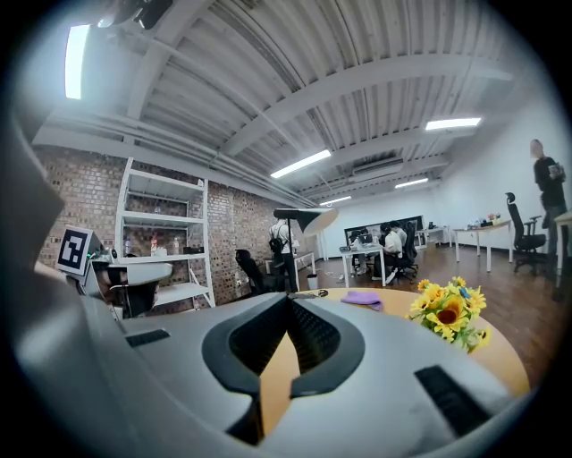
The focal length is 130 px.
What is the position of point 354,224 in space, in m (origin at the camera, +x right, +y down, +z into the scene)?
(2.821, -0.125, 5.241)

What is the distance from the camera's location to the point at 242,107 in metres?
1.49

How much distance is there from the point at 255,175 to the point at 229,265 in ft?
6.34

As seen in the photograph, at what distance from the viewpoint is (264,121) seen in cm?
157.5

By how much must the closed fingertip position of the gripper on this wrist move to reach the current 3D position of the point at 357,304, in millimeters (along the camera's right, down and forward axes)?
(303, 267, 377)

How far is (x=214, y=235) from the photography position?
2218 millimetres

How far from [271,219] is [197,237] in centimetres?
207.9

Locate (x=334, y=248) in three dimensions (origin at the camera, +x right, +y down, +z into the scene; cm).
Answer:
(214.4, 89.2, 573.4)

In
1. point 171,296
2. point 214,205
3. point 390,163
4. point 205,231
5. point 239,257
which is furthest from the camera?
point 390,163

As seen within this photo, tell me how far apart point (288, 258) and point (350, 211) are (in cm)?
407.3

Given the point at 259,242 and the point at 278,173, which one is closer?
the point at 278,173

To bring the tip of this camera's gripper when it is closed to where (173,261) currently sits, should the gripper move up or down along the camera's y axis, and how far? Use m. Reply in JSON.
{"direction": "down", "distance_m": 0.432}

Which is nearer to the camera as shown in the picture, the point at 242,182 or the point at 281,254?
the point at 281,254

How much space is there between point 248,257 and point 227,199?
1.39m

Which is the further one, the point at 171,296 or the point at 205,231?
the point at 205,231

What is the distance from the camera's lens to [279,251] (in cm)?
243.8

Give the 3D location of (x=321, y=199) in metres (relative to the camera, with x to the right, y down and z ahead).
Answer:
(1.459, -1.161, 5.437)

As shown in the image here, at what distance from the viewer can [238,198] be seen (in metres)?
2.84

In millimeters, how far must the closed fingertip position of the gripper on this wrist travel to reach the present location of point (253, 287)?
2243

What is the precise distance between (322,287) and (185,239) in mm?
2713

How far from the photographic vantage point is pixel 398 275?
217.9 centimetres

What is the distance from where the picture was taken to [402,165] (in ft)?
8.83

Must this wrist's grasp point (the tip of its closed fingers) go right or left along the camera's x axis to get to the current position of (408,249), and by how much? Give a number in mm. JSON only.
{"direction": "right", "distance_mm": 2141}

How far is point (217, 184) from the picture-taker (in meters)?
2.44

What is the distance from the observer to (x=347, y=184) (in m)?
4.12

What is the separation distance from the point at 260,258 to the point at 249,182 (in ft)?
6.06

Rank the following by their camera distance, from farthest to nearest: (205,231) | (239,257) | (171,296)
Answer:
(239,257)
(205,231)
(171,296)
